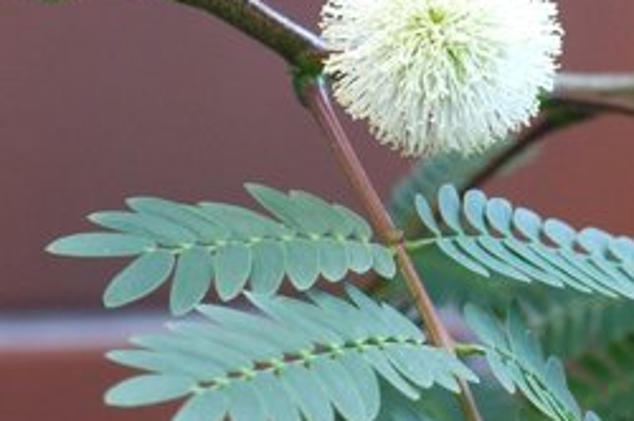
By my estimate, the white puffball flower is 9.9 in from the camera.
The distance from the camera to the green leaflet near (282, 366) comes out to 8.7 in.
